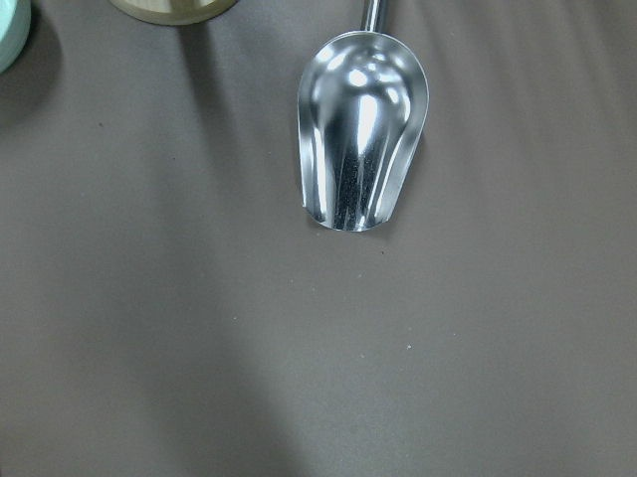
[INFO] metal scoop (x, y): (363, 134)
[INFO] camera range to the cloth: Not in view.
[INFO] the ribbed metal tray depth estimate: Not in view.
